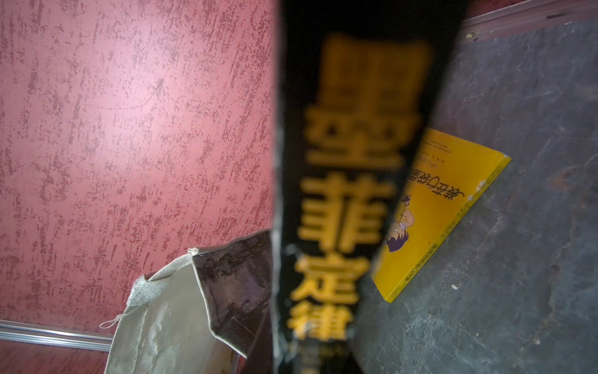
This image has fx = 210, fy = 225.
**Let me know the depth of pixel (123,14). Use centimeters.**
It's 43.9 centimeters away.

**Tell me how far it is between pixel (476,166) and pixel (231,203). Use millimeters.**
~573 millimeters

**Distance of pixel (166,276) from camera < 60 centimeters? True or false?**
true

